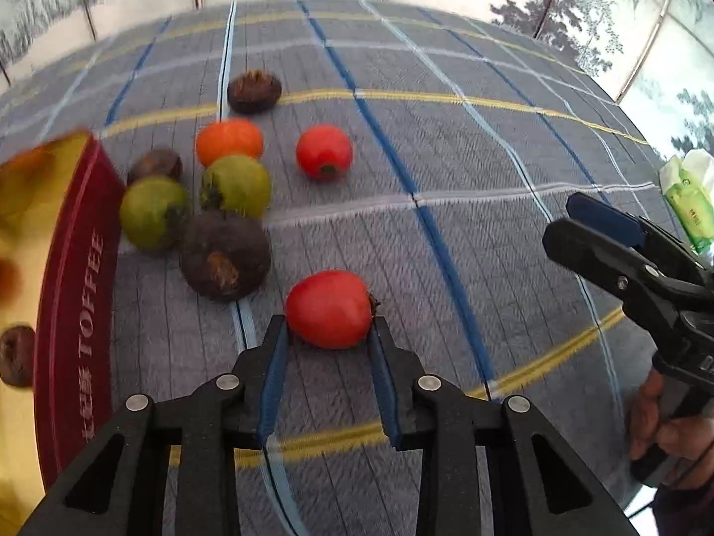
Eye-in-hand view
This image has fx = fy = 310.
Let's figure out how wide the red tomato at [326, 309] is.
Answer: About 3.3 cm
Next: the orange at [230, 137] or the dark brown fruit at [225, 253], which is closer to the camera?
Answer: The dark brown fruit
